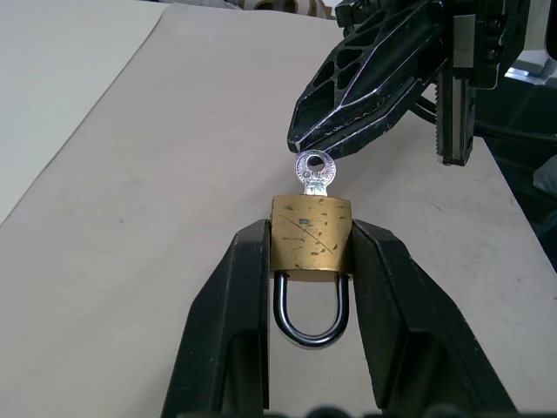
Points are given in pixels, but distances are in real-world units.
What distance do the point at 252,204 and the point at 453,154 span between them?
134mm

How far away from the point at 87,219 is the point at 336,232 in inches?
7.82

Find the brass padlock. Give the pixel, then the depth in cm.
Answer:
(309,243), 9.4 cm

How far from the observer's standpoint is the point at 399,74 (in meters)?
0.109

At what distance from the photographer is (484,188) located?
276mm

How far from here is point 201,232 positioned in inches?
8.92

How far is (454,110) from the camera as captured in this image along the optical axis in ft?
0.462

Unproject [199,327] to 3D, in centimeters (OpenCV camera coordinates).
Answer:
(-1.5, 2.2, 6.5)

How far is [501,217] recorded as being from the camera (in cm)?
25.8

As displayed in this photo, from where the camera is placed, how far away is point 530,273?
227 mm

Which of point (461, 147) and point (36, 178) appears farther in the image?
point (36, 178)

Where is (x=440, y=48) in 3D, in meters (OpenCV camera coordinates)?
(0.059, -0.059, 0.123)

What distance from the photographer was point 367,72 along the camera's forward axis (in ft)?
0.345

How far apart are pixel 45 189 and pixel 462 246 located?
0.987 feet

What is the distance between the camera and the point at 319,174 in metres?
0.109

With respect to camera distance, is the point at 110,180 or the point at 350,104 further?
the point at 110,180

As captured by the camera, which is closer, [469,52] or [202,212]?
[469,52]

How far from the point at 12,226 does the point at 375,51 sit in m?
0.246
